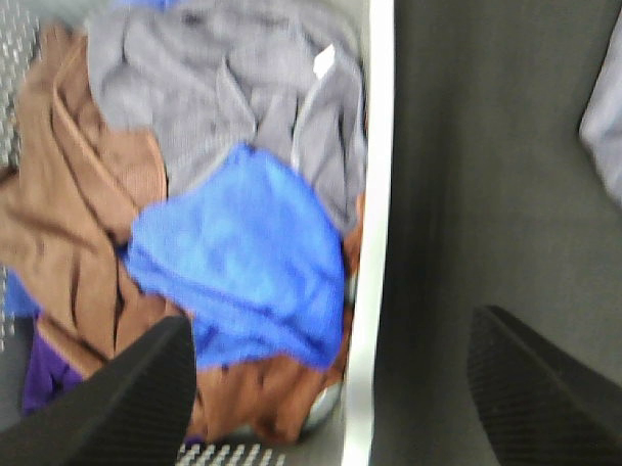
<question>what correction lines the end effector up with the grey perforated basket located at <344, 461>? horizontal and vertical
(Unit: m)</question>
<answer>right: 0.008m / down: 0.082m</answer>
<question>Where does the brown cloth located at <87, 176> sit laterally compared with the fingertips (m)?</question>
<answer>left: 0.157m</answer>
<question>How far across, left or right, is the blue cloth located at <241, 249> from the jaws (m)?</question>
<answer>left: 0.052m</answer>
<question>What is the depth gap between the gripper fingertips and the grey perforated basket, along the approach direction only (m)?</question>
<answer>0.044m</answer>
